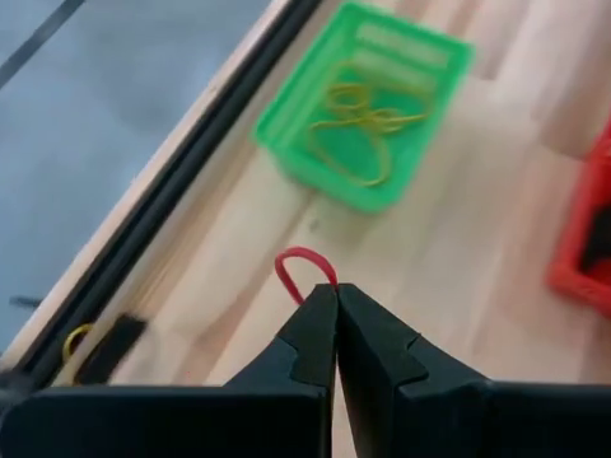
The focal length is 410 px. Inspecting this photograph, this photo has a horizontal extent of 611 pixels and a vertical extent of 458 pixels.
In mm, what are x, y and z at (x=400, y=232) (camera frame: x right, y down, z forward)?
(73, 3, 321)

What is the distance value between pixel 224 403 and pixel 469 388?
0.078 ft

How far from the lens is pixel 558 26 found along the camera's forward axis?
0.391m

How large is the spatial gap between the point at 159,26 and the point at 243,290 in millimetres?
1598

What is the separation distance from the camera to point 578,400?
0.035 meters

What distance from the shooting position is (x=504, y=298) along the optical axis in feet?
0.985

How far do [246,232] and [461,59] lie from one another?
211 mm

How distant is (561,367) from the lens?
282mm

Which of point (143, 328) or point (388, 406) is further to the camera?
point (143, 328)

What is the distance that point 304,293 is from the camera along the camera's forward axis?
12.03 inches

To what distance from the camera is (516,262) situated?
30.9 centimetres

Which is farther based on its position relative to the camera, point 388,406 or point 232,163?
point 232,163

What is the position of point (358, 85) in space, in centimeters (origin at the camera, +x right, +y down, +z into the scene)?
(4.6, -12.5, 36.0)

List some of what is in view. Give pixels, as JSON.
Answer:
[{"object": "thin red rubber band", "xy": [307, 265]}]

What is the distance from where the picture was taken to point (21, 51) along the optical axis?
5.087ft

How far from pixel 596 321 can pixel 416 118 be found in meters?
0.202

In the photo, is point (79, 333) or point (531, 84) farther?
point (531, 84)

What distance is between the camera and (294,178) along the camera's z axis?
34.0 cm
